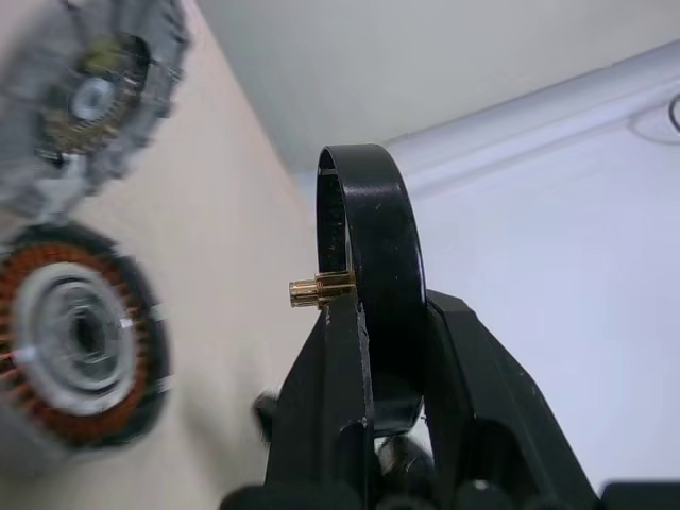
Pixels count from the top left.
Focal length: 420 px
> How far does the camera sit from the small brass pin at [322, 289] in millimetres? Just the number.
115
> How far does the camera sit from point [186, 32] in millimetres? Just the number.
153
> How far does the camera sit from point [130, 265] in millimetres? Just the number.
191
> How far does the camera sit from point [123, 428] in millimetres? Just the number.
156
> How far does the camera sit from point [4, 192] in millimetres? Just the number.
131
